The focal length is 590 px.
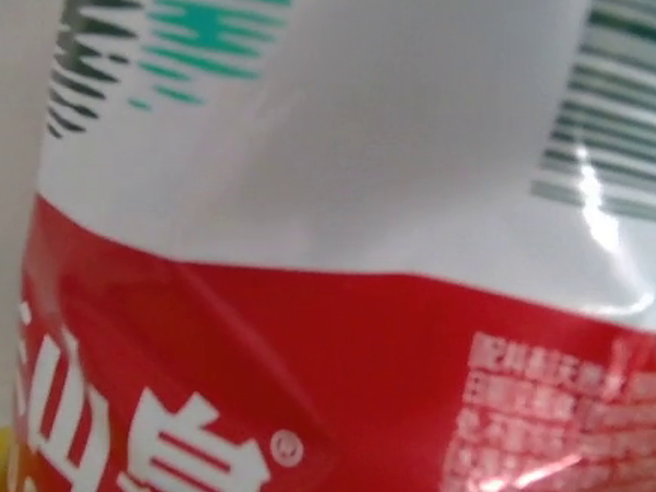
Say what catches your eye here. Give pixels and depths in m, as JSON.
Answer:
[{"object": "red-label bottle", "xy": [331, 363], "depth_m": 0.052}]

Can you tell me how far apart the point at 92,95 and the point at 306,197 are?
0.023 meters

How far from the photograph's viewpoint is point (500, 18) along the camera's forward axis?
0.176 ft

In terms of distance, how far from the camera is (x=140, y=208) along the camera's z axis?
54 mm

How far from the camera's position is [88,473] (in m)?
0.056

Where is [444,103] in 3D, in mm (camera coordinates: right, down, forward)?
(11, -13, 54)

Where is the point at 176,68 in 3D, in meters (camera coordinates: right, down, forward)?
(-0.014, -0.016, 0.052)

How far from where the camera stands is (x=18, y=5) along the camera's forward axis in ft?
0.285

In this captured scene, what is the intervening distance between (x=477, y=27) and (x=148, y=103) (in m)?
0.031

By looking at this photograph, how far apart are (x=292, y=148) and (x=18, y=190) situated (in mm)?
62

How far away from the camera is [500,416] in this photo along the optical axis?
0.053 metres

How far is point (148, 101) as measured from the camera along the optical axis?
0.053m

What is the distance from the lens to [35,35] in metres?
0.088

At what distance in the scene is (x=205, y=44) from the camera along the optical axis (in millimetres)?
52

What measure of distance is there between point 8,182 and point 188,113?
0.056 meters
